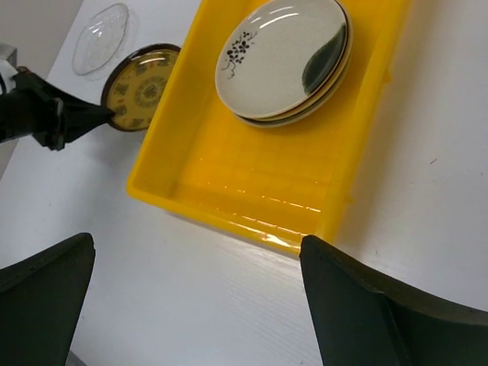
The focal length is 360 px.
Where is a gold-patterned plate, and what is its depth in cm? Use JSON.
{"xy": [134, 85], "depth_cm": 54.4}
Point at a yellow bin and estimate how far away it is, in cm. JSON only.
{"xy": [273, 187], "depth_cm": 38.6}
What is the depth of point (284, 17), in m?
0.40
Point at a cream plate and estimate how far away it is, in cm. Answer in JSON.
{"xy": [284, 51], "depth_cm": 39.6}
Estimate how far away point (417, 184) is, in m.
0.31
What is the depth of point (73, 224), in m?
0.56
